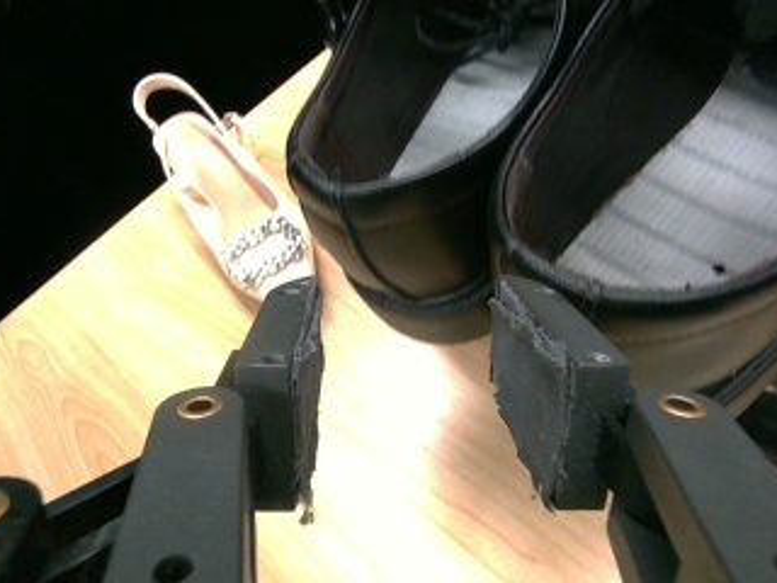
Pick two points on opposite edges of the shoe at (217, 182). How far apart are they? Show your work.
True size ≈ 6.9 cm
Edges: (183, 205), (254, 159)
Size in pixels = sqrt((254 - 183)^2 + (205 - 159)^2) = 85 px
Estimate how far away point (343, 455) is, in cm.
30.7
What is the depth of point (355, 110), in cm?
20.2
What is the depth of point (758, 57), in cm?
17.4
